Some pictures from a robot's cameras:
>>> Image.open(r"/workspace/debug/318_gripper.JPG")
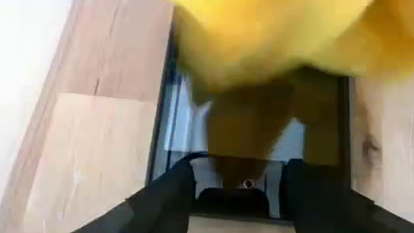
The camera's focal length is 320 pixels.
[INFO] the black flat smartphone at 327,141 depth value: 12.4 centimeters
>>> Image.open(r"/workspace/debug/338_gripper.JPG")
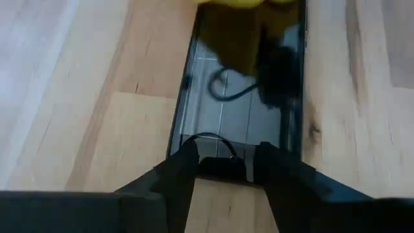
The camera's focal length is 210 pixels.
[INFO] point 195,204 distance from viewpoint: 11.6 centimeters
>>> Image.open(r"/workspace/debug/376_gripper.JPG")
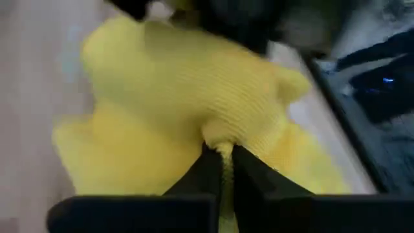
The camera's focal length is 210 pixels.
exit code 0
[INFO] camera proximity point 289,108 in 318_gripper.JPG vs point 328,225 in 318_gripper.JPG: point 328,225 in 318_gripper.JPG
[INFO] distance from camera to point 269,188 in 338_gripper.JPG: 9.0 centimeters
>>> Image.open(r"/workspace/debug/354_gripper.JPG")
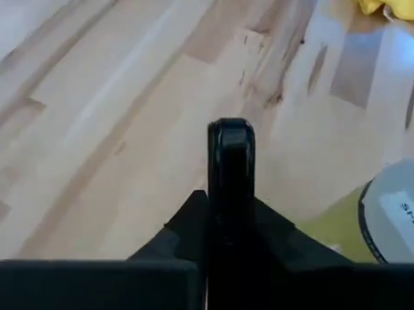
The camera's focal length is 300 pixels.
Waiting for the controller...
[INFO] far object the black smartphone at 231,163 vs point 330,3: point 330,3
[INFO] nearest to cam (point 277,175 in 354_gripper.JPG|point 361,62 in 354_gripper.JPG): point 277,175 in 354_gripper.JPG
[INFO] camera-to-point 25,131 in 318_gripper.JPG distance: 11.7 centimeters
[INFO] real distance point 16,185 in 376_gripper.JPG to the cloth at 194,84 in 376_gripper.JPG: 14.5 centimeters
